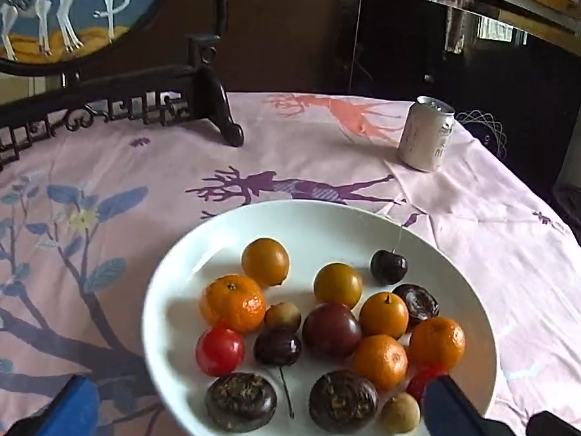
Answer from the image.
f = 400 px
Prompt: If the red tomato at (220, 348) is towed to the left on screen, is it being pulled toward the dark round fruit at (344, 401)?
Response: No.

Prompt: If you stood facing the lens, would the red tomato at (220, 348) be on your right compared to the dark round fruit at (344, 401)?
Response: Yes.

